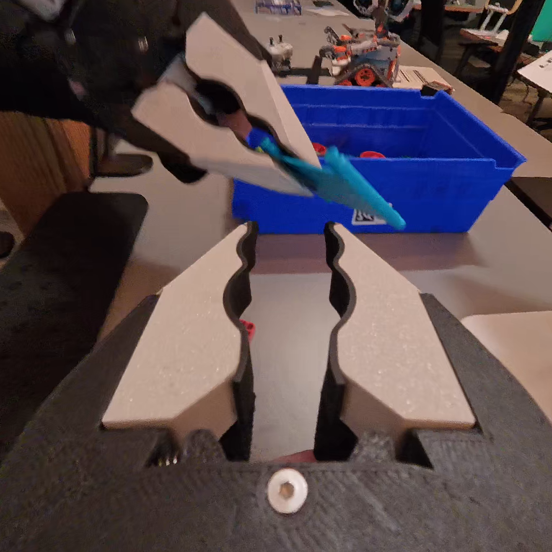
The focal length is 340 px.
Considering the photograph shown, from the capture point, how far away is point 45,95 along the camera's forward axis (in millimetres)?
299

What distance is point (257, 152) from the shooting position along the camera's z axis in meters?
0.16

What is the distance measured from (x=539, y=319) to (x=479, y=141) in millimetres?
213

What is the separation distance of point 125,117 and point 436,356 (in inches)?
7.20

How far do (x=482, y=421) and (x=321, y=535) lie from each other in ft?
0.12

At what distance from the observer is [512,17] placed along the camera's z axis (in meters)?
2.27

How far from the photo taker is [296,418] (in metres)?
0.25

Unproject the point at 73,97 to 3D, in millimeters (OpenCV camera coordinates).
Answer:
(-170, -153, 289)

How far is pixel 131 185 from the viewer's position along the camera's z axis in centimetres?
44.8

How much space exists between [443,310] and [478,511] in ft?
0.16

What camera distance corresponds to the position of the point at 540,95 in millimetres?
1919

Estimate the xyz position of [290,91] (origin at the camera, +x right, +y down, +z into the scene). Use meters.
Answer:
(0.022, -0.256, 0.450)

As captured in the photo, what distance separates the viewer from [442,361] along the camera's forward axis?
0.07 metres

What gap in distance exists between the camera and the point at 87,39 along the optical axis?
175 millimetres

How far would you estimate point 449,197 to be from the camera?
35.0 centimetres

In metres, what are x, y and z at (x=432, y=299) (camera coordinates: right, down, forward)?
(0.043, 0.006, 0.090)
